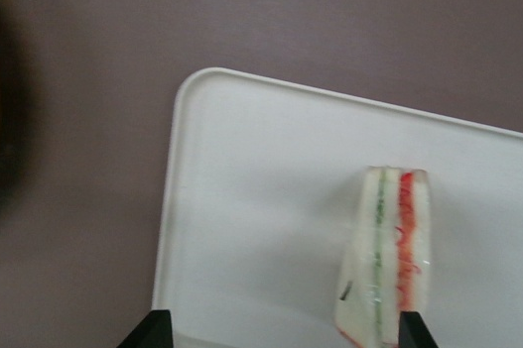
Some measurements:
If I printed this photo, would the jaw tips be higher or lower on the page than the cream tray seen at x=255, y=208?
lower
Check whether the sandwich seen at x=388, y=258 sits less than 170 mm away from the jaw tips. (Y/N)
Y
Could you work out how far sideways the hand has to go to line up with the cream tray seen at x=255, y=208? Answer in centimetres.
4.0 cm to the left
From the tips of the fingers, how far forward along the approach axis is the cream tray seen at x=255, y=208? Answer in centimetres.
17.3 cm
